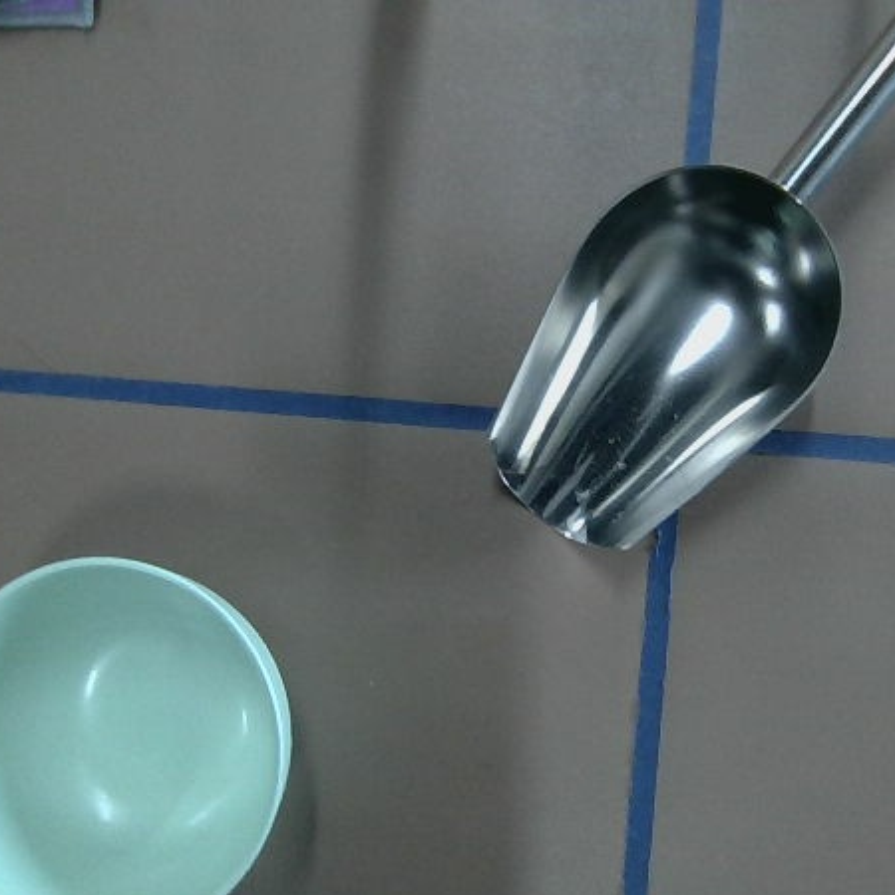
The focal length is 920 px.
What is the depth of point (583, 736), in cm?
36.7
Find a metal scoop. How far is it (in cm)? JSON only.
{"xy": [687, 329], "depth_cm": 34.5}
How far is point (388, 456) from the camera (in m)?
0.379
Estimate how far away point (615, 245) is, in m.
0.340
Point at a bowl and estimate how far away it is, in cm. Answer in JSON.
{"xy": [108, 726], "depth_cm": 38.3}
